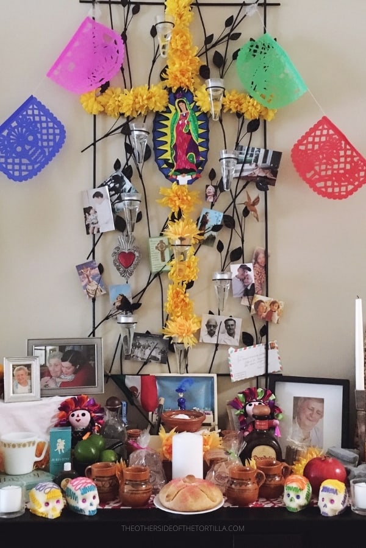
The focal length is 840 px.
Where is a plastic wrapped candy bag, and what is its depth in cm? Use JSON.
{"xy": [148, 461], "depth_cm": 222.1}
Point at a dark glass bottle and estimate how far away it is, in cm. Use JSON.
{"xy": [114, 427], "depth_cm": 234.3}
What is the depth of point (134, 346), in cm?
252.9
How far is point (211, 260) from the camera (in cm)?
255.9
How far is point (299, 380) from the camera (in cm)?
248.9
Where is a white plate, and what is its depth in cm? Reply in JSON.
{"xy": [183, 513], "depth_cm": 206.5}
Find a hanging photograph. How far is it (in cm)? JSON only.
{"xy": [258, 165], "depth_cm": 254.7}
